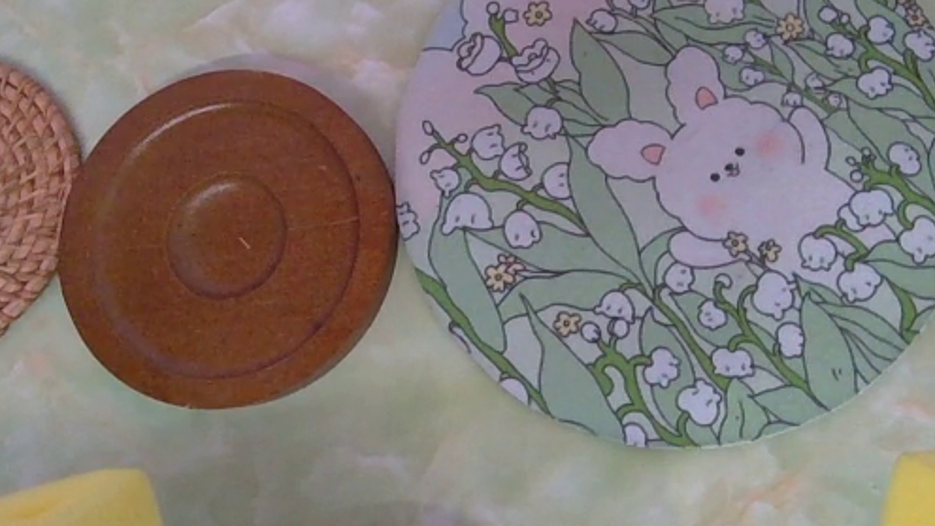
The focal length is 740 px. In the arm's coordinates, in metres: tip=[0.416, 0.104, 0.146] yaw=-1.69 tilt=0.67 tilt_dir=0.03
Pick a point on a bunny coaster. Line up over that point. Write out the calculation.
Bunny coaster: at (690, 161)
Where the gripper would land: (569, 428)
Gap right in the image ≈ 0.041 m
Gap up in the image ≈ 0.080 m
Image right, in the arm's axes = (cos(yaw), sin(yaw)) = (cos(-1.69), sin(-1.69)) = (-0.119, -0.993)
Image up, in the arm's axes = (-sin(yaw), cos(yaw)) = (0.993, -0.119)
Move = gap right × image right + gap up × image up = 0.041 × (-0.119, -0.993) + 0.080 × (0.993, -0.119) = (0.075, -0.050) m
Target = tip + move = (0.416, 0.104) + (0.075, -0.050) = (0.491, 0.054) m
Length of the move = √(0.075² + (-0.050)²) = 0.090 m
Lined up already (within 0.02 m)? 0.090 ≥ 0.02, so no
